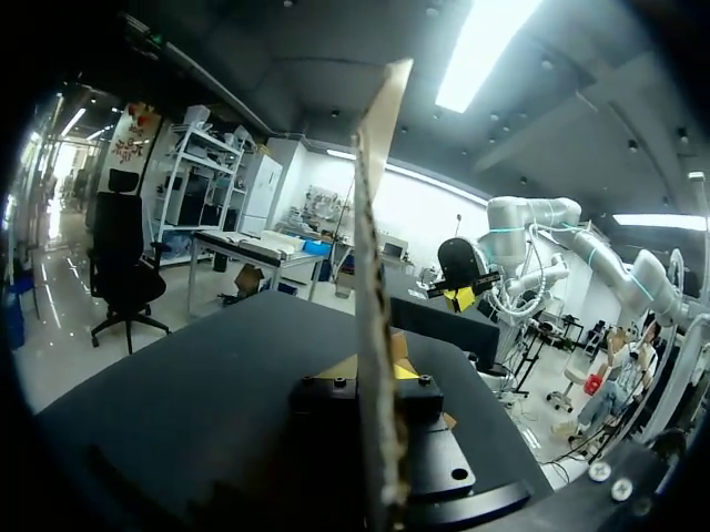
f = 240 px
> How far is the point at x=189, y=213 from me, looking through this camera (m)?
2.163 m
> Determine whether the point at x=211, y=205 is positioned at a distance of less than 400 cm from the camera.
yep
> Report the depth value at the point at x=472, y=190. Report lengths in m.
4.095 m
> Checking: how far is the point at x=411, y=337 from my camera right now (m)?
0.718 m
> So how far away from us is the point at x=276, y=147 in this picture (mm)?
4021 mm
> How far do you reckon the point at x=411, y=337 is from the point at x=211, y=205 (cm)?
315.8 cm
